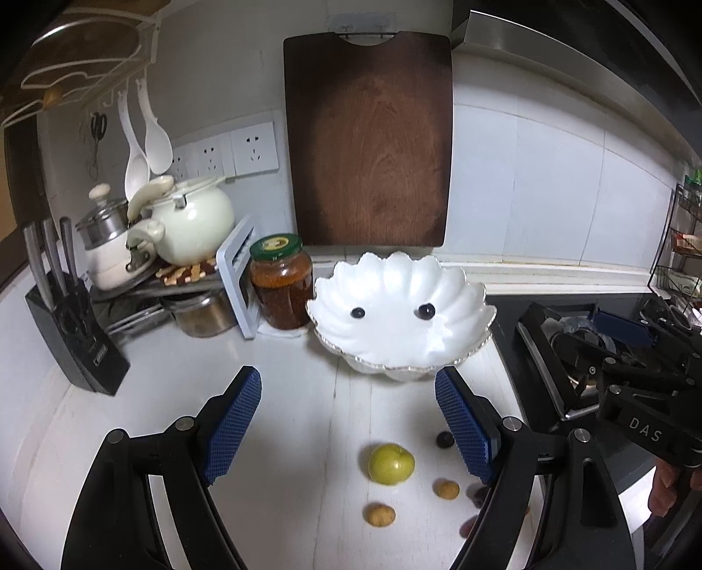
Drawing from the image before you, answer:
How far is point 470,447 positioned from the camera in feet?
0.239

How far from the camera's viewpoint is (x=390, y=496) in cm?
22.5

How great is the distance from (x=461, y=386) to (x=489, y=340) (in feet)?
1.187

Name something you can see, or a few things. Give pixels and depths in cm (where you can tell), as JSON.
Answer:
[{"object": "knife block", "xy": [73, 333]}, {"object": "white scalloped bowl", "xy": [461, 290], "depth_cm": 44.2}, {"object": "brown cutting board", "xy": [367, 145], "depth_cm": 37.8}, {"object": "green apple-like fruit", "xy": [391, 464], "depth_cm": 22.1}, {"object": "green-lidded jar", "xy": [281, 287], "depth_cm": 38.7}]

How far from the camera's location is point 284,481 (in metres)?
0.245

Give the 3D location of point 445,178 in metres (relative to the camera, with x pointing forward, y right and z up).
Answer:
(0.395, 0.161, 0.197)

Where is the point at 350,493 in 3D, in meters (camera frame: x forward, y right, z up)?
(0.233, 0.003, -0.208)

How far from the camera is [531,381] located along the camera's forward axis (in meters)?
0.316

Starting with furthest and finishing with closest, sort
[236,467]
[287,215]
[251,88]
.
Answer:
[287,215] > [251,88] > [236,467]

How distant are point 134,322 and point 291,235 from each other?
0.338 metres

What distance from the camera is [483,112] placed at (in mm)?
339

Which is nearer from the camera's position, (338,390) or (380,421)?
(380,421)

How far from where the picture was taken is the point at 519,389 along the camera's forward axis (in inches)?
12.24

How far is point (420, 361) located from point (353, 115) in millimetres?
387

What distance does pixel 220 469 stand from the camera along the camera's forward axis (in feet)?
0.218

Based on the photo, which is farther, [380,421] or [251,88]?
[251,88]

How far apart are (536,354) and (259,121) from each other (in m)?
0.597

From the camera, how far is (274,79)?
330mm
